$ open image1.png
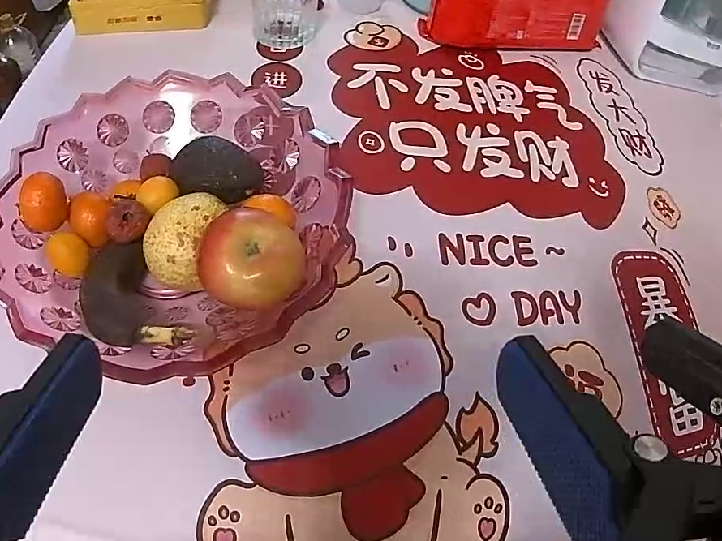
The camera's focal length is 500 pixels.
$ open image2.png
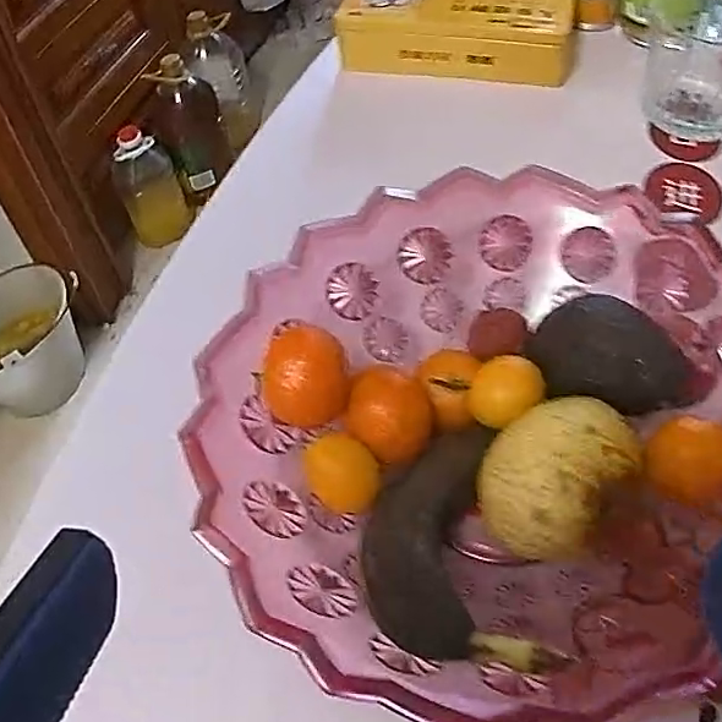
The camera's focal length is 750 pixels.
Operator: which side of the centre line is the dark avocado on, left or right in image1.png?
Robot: Left
